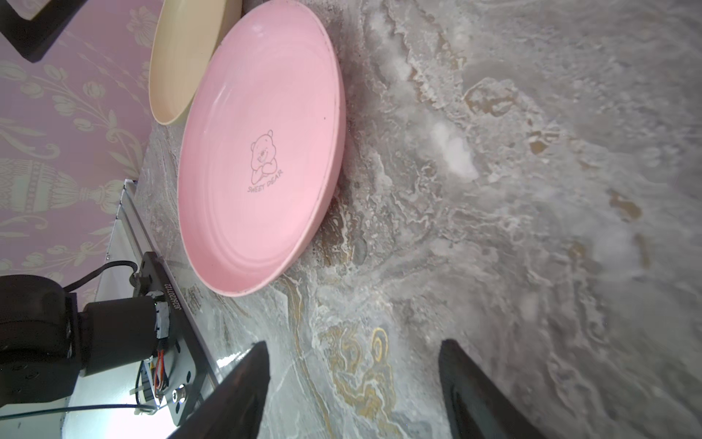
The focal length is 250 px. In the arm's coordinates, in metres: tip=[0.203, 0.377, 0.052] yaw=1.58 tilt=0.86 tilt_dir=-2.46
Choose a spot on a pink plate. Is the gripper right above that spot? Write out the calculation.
Pink plate: pixel (262, 152)
Going straight down, the gripper lands at: (398, 332)
Error right in the picture ≈ -0.114 m
Error up in the picture ≈ 0.116 m
Picture right, in the arm's axes = (cos(yaw), sin(yaw)) = (cos(1.58), sin(1.58)) = (-0.009, 1.000)
Picture up, in the arm's axes = (-sin(yaw), cos(yaw)) = (-1.000, -0.009)
Move = error right * picture right + error up * picture up = -0.114 * (-0.009, 1.000) + 0.116 * (-1.000, -0.009) = (-0.115, -0.115) m
Goal = tip + move = (0.203, 0.377) + (-0.115, -0.115) = (0.088, 0.262) m
Length of the move = sqrt((-0.115)^2 + (-0.115)^2) = 0.163 m
Lined up (within 0.02 m)? 0.163 >= 0.02, so no
